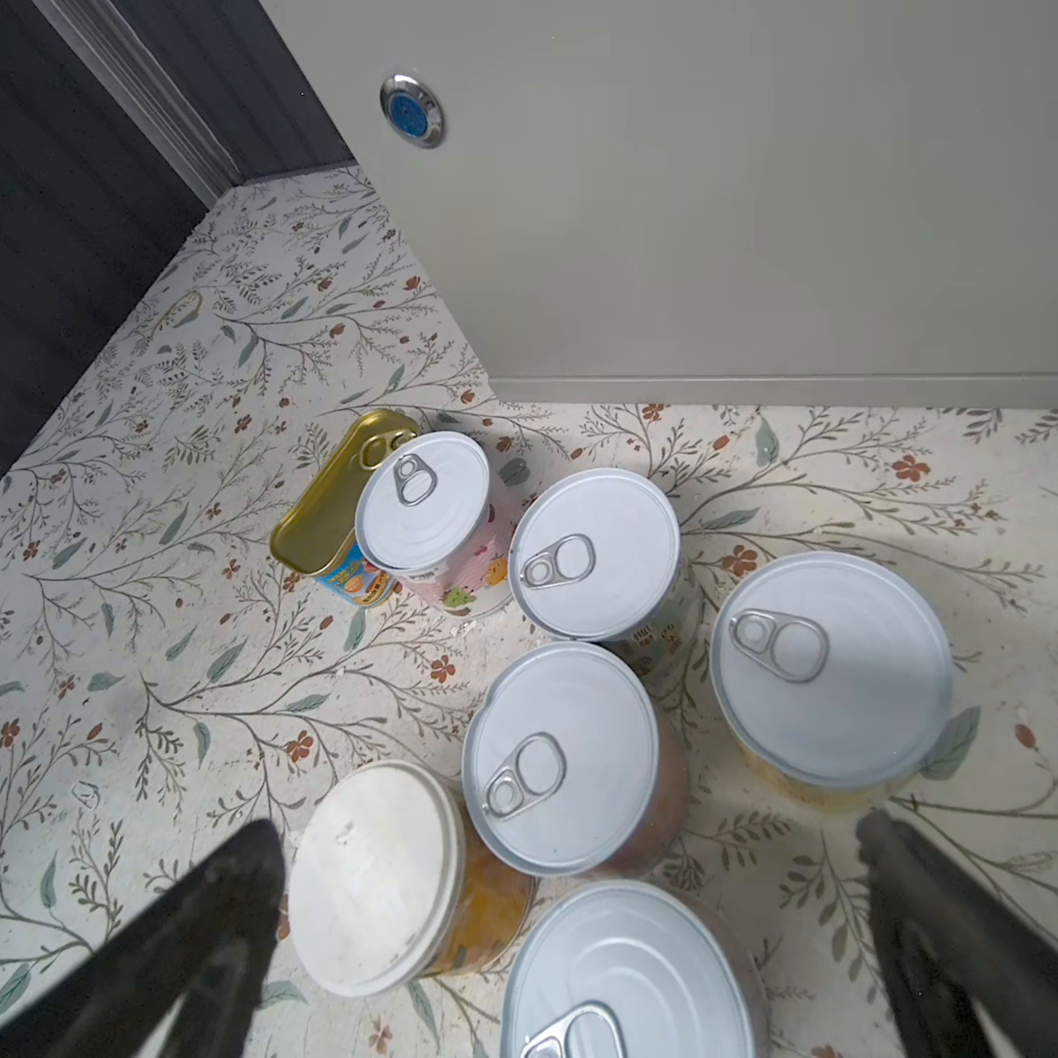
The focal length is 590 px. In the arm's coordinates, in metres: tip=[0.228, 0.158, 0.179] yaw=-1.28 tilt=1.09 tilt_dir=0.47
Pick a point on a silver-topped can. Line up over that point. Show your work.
Silver-topped can: at (570, 751)
Spot straight below the gripper: (685, 896)
Error right in the picture ~ -0.036 m
Error up in the picture ~ 0.043 m
Picture right, in the arm's axes = (cos(yaw), sin(yaw)) = (cos(-1.28), sin(-1.28)) = (0.287, -0.958)
Picture up, in the arm's axes = (-sin(yaw), cos(yaw)) = (0.958, 0.287)
Move = error right * picture right + error up * picture up = -0.036 * (0.287, -0.958) + 0.043 * (0.958, 0.287) = (0.031, 0.047) m
New position = tip + move = (0.228, 0.158) + (0.031, 0.047) = (0.259, 0.205) m
Length of the move = sqrt(0.031**2 + 0.047**2) = 0.056 m
Already lined up (within 0.02 m)? 0.056 >= 0.02, so no
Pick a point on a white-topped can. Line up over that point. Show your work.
White-topped can: at (435, 509)
Spot straight below the gripper: (685, 896)
Error right in the picture ~ -0.104 m
Error up in the picture ~ 0.154 m
Picture right, in the arm's axes = (cos(yaw), sin(yaw)) = (cos(-1.28), sin(-1.28)) = (0.287, -0.958)
Picture up, in the arm's axes = (-sin(yaw), cos(yaw)) = (0.958, 0.287)
Move = error right * picture right + error up * picture up = -0.104 * (0.287, -0.958) + 0.154 * (0.958, 0.287) = (0.118, 0.144) m
New position = tip + move = (0.228, 0.158) + (0.118, 0.144) = (0.346, 0.302) m
Length of the move = sqrt(0.118**2 + 0.144**2) = 0.186 m
Already lined up (within 0.02 m)? 0.186 >= 0.02, so no
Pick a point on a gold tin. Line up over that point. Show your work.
Gold tin: at (312, 541)
Spot straight below the gripper: (685, 896)
Error right in the picture ~ -0.187 m
Error up in the picture ~ 0.160 m
Picture right, in the arm's axes = (cos(yaw), sin(yaw)) = (cos(-1.28), sin(-1.28)) = (0.287, -0.958)
Picture up, in the arm's axes = (-sin(yaw), cos(yaw)) = (0.958, 0.287)
Move = error right * picture right + error up * picture up = -0.187 * (0.287, -0.958) + 0.160 * (0.958, 0.287) = (0.100, 0.225) m
New position = tip + move = (0.228, 0.158) + (0.100, 0.225) = (0.328, 0.383) m
Length of the move = sqrt(0.100**2 + 0.225**2) = 0.246 m
Already lined up (within 0.02 m)? 0.246 >= 0.02, so no
